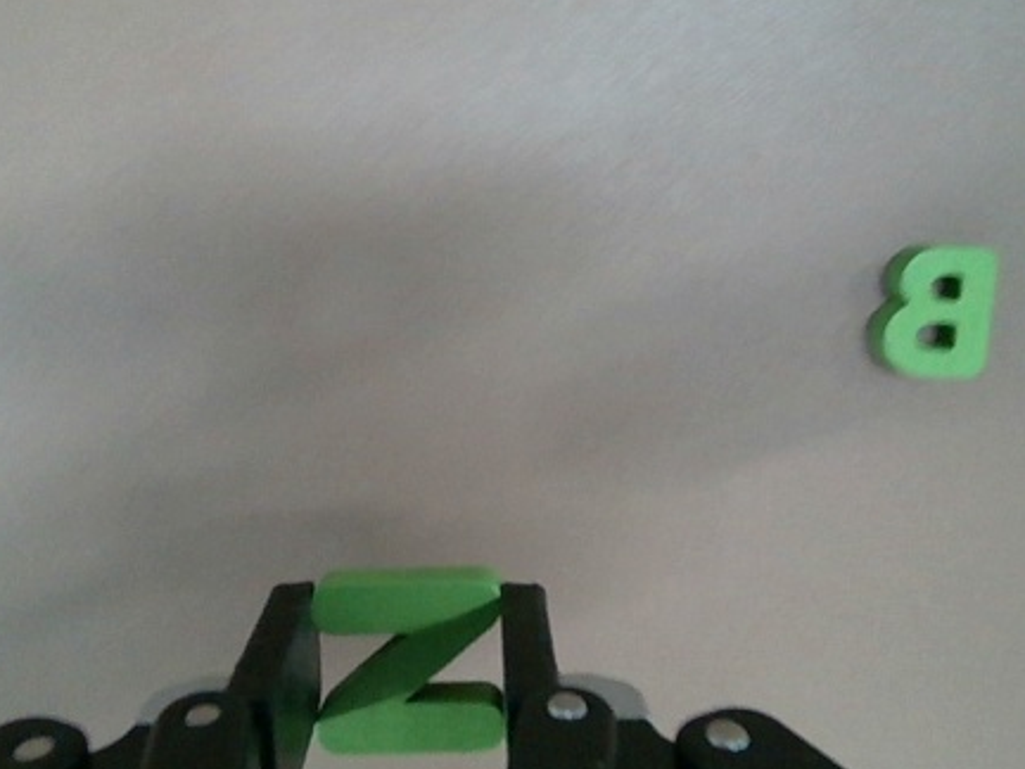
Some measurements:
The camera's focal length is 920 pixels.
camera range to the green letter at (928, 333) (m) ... 0.220
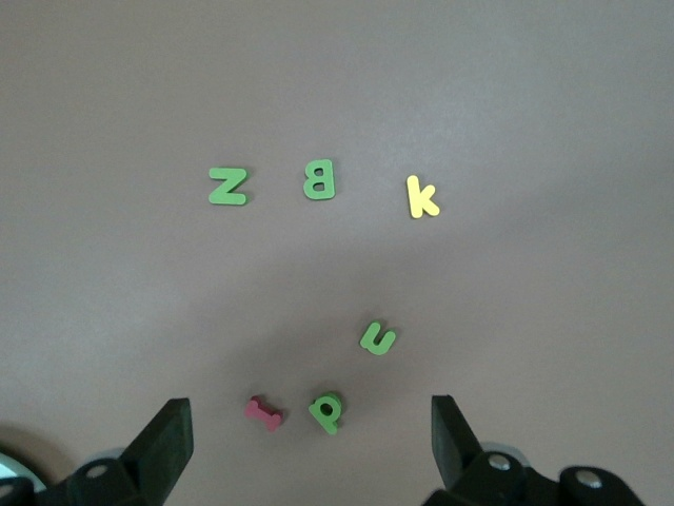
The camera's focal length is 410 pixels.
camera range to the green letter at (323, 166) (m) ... 0.326
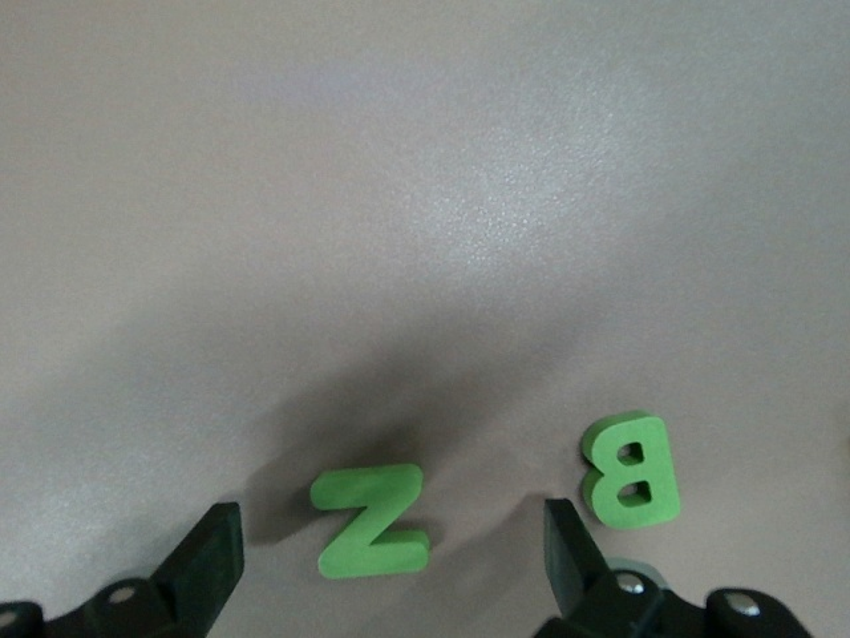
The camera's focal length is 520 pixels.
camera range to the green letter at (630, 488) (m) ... 0.152
